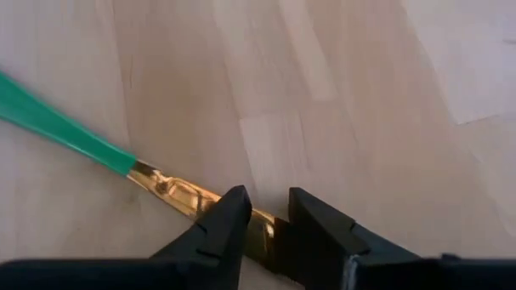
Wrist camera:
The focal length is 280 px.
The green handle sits 0.113 metres from the gripper's fingertips.
